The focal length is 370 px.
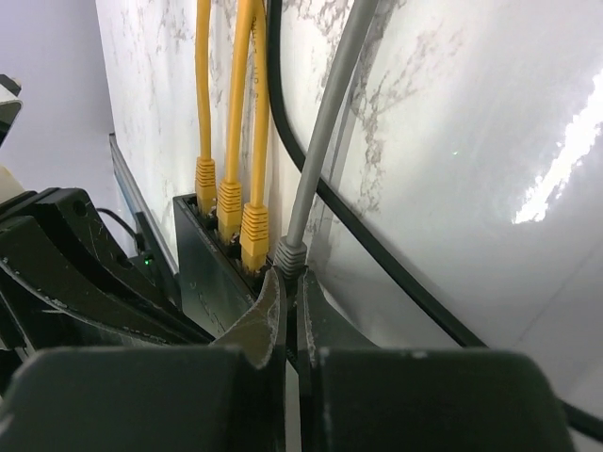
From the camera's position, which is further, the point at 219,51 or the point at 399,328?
the point at 219,51

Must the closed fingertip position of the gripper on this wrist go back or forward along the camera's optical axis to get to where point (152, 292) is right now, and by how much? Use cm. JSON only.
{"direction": "forward", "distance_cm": 3.8}

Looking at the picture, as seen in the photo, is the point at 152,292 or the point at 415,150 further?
the point at 152,292

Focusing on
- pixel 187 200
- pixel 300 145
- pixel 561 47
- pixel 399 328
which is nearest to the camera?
pixel 561 47

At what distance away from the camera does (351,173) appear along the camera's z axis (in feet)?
0.402

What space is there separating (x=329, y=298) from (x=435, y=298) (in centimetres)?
5.5

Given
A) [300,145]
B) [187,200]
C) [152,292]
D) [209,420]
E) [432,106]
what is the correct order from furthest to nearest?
[187,200]
[152,292]
[300,145]
[432,106]
[209,420]

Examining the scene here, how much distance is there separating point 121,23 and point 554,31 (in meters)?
0.417

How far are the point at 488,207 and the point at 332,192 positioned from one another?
57 mm

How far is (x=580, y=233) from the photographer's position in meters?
0.070

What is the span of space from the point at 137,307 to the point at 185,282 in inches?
3.28

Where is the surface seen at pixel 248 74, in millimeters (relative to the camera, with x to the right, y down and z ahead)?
(-23, -69, 165)

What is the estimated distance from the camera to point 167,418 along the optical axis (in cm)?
3.0

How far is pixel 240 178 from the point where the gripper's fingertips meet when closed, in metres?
0.073

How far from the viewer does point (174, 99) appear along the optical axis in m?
0.272

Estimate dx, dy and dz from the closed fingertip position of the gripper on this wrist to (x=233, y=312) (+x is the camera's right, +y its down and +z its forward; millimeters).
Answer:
(-32, 22, 36)

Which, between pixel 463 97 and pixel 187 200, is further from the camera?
pixel 187 200

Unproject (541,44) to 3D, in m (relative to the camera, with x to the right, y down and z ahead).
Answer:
(0.046, -0.034, 0.069)

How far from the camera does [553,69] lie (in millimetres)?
68

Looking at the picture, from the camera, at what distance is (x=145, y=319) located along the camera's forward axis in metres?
0.172

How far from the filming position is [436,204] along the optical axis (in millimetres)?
97

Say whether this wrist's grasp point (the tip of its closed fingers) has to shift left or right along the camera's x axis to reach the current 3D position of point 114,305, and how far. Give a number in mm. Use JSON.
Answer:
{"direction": "left", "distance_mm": 82}

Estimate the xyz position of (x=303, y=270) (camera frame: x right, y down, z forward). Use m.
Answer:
(0.002, 0.016, 0.139)

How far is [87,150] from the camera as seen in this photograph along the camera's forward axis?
0.632 metres

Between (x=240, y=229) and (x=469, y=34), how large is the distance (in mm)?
122

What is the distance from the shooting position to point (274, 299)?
10.7cm
